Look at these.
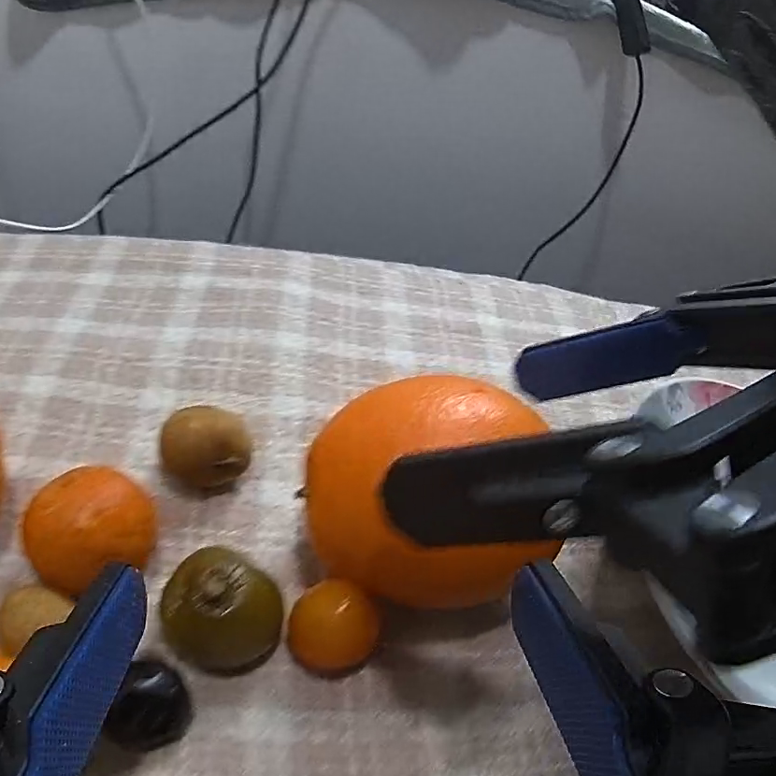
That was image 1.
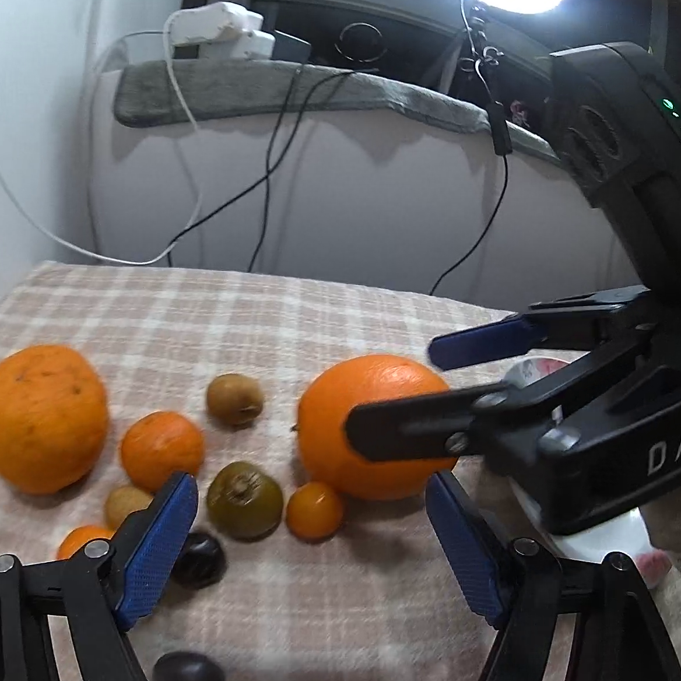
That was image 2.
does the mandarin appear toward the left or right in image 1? left
